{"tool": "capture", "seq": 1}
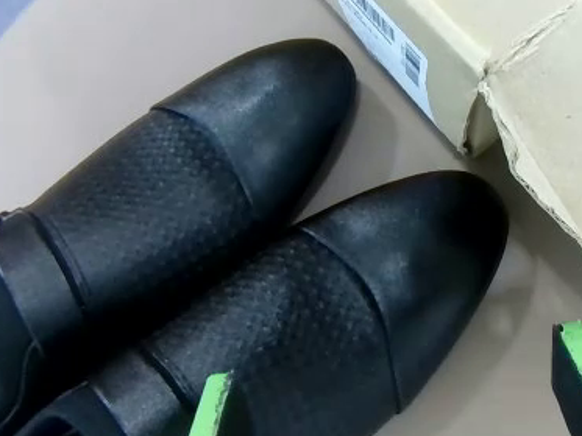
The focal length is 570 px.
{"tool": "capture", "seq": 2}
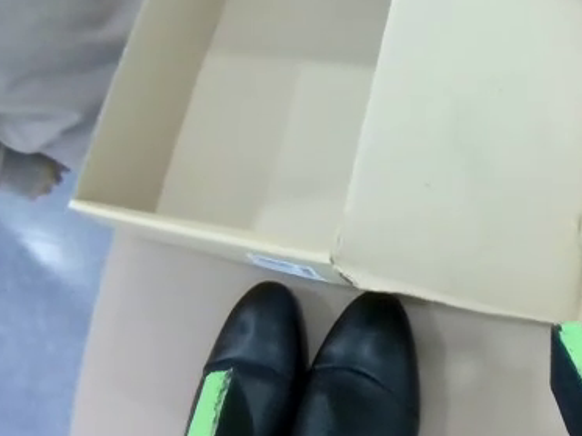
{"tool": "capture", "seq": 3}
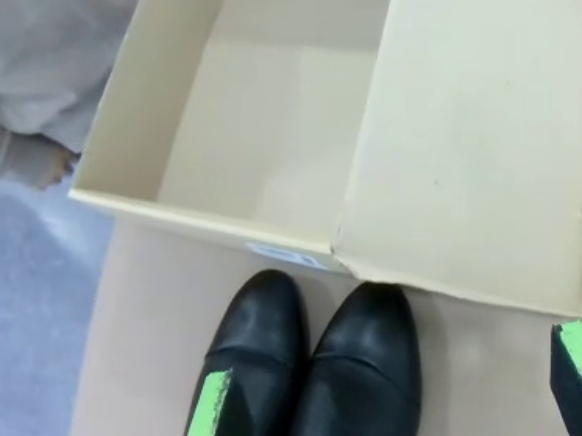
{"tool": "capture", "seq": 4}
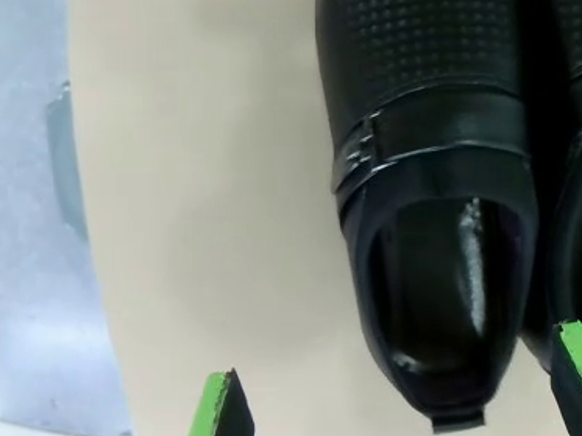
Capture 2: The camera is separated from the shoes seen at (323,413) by 38.8 centimeters.
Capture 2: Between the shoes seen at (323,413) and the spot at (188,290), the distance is 17.9 centimeters.
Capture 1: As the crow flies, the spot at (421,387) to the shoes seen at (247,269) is 8.6 centimeters.
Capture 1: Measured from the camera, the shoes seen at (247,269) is 21.8 centimeters away.
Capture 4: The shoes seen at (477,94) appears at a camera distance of 18.6 centimeters.
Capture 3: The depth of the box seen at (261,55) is 52.8 centimeters.
